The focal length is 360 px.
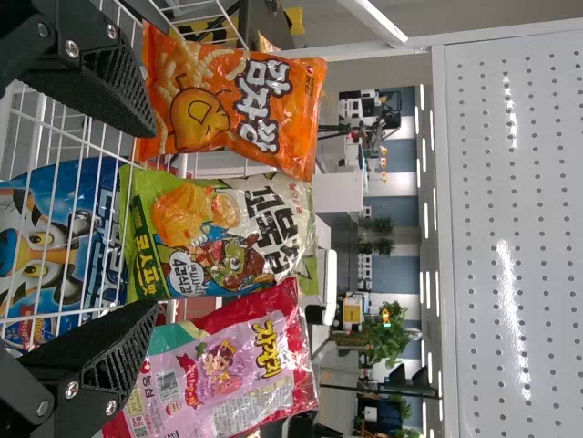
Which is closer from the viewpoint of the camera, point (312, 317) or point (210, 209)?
point (210, 209)

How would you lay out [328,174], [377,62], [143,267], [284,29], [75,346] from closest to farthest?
[75,346] < [143,267] < [284,29] < [377,62] < [328,174]

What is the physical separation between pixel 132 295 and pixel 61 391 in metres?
0.332

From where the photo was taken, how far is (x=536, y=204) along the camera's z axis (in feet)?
1.302

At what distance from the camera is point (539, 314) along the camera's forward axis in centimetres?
38.2

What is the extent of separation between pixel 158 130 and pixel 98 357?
37.5 cm

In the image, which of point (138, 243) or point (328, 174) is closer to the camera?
point (138, 243)

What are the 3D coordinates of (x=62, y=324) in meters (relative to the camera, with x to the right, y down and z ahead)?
(-0.270, 0.125, 0.412)

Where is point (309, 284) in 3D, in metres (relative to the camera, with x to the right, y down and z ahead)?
(0.017, 0.084, 0.447)

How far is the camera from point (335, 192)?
5.232 m

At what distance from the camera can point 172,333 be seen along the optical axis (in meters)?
0.367

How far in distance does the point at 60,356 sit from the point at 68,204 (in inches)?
16.36

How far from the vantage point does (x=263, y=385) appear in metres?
0.401

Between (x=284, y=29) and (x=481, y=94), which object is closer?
(x=481, y=94)

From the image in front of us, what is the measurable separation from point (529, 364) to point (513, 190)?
0.620ft

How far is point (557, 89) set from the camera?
40.8 cm

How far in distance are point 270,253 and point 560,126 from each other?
360 mm

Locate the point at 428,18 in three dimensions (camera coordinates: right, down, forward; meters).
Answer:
(0.697, -1.040, 1.865)

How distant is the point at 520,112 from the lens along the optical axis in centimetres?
41.4

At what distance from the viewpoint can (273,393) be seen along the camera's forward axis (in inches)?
16.32

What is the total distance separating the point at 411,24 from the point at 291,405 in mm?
2033

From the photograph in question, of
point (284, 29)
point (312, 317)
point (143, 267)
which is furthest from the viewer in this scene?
point (312, 317)

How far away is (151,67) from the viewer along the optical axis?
0.421 m
